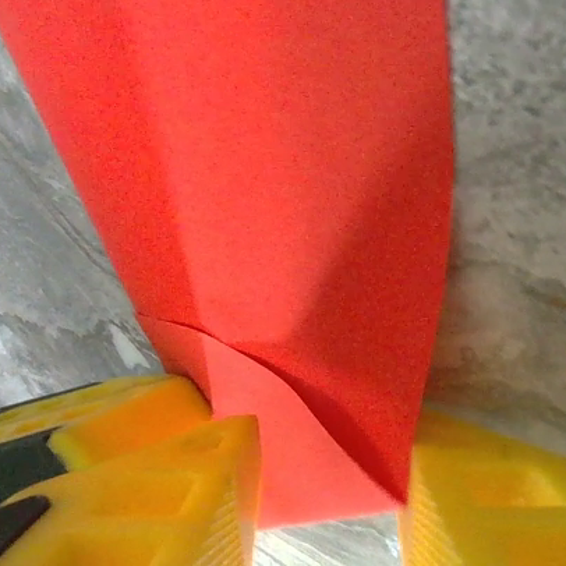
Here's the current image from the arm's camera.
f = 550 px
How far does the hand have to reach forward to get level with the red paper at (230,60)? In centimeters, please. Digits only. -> 1.2
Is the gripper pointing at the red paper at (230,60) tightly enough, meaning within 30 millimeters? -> No
